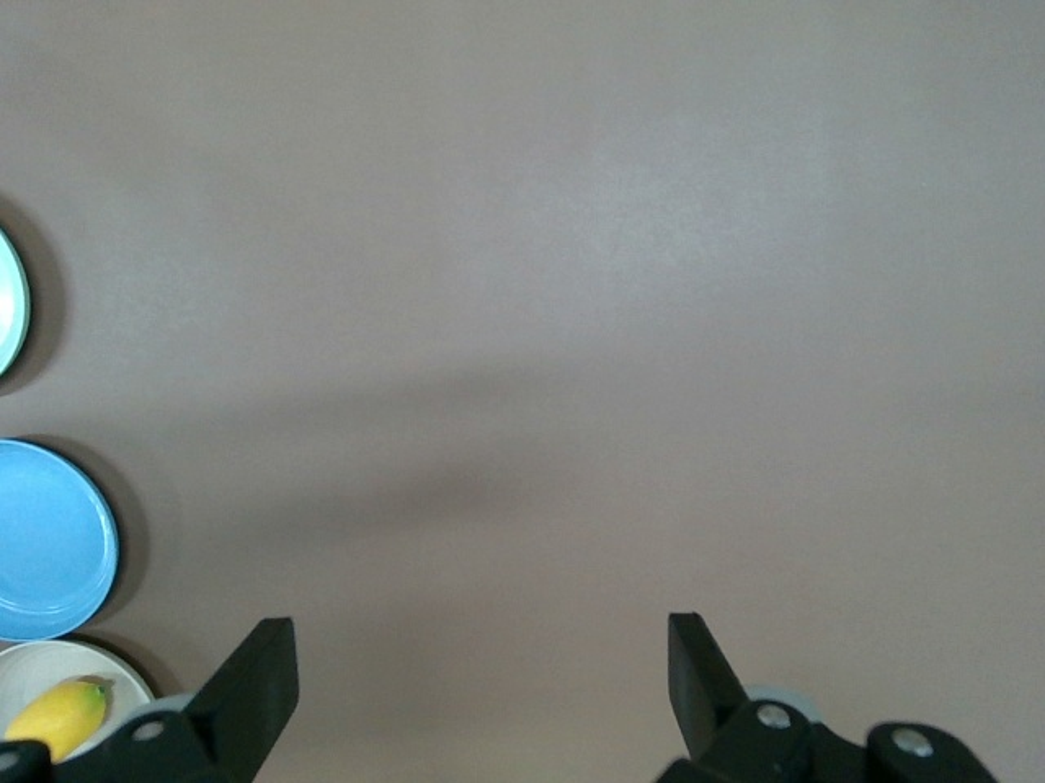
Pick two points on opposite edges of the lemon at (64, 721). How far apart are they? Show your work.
Real size ≈ 5.6 cm
Edge pixels: (41, 695), (82, 742)
Size in pixels = √((82 − 41)² + (742 − 695)²) = 62 px
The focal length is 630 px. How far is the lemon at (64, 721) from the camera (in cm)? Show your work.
Distance = focal length × real size / size in pixels = 630 × 5.6 / 62 = 56.9 cm
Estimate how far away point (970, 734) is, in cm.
59.0
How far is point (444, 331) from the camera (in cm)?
55.6
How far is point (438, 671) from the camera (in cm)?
60.5
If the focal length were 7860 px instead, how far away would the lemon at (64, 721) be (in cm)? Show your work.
Distance = focal length × real size / size in pixels = 7860 × 5.6 / 62 = 709.9 cm
